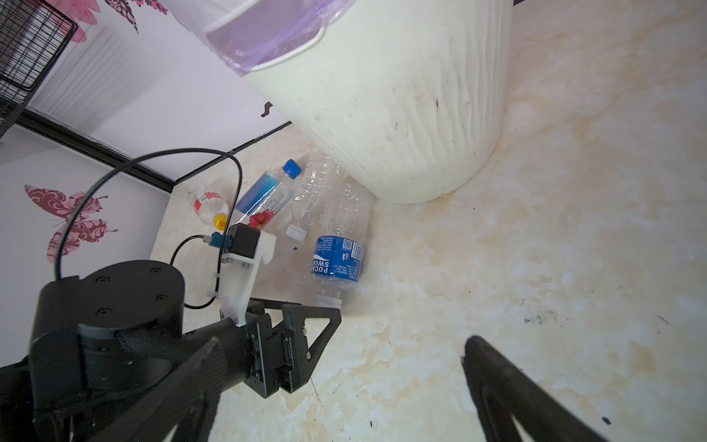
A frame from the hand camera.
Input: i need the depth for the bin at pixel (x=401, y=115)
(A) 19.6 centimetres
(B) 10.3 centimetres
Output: A
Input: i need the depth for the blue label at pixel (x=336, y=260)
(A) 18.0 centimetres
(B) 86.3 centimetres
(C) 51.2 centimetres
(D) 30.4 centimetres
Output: D
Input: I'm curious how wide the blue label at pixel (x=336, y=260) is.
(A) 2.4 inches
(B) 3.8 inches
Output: A
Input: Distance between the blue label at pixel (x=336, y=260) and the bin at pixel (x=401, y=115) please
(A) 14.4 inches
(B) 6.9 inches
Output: B
